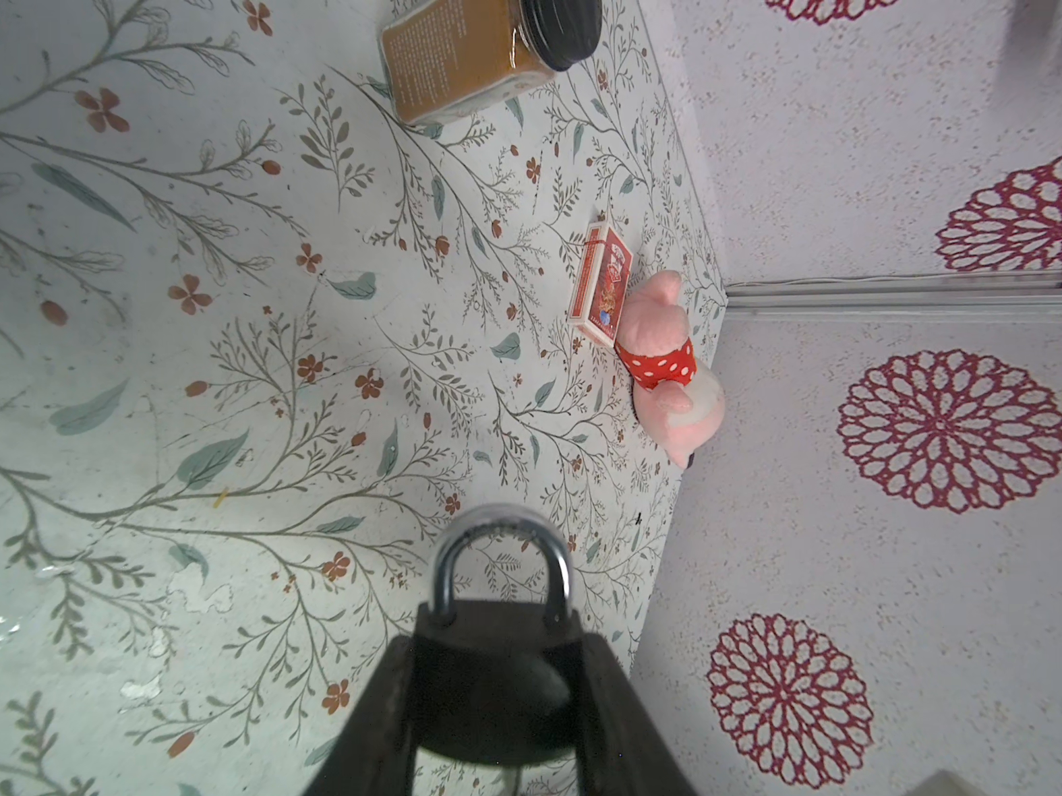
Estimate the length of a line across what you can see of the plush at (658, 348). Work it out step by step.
Actual size ≈ 17.0 cm
Edges: (637, 288), (695, 448)
Size in the image = √((695 - 637)² + (448 - 288)²) = 170 px
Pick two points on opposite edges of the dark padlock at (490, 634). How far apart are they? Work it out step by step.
Actual size ≈ 3.1 cm
Edges: (415, 631), (582, 639)
Size in the image = √((582 - 415)² + (639 - 631)²) = 167 px
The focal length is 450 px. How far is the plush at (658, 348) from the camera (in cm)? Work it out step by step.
Distance from the camera = focal length · actual size / size in the image = 450 · 17.0 / 170 = 45.0 cm
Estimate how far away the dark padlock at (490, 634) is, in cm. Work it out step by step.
Distance from the camera = focal length · actual size / size in the image = 450 · 3.1 / 167 = 8.4 cm
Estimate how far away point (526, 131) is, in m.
0.33
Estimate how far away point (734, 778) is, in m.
0.55
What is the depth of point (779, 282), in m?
0.73
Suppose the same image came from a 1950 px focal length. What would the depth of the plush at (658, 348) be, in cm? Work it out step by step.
Distance from the camera = focal length · actual size / size in the image = 1950 · 17.0 / 170 = 195.0 cm
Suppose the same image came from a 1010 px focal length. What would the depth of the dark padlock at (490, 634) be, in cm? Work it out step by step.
Distance from the camera = focal length · actual size / size in the image = 1010 · 3.1 / 167 = 18.7 cm
